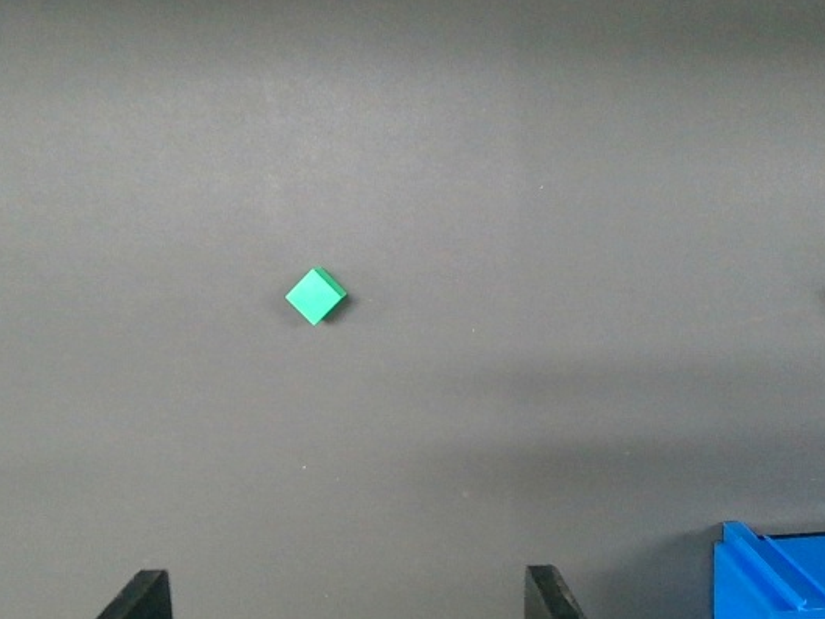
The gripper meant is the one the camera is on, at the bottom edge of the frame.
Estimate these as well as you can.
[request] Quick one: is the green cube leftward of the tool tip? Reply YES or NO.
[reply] YES
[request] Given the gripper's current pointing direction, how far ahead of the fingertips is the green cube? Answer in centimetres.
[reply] 36.7cm
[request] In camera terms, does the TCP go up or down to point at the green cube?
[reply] Up
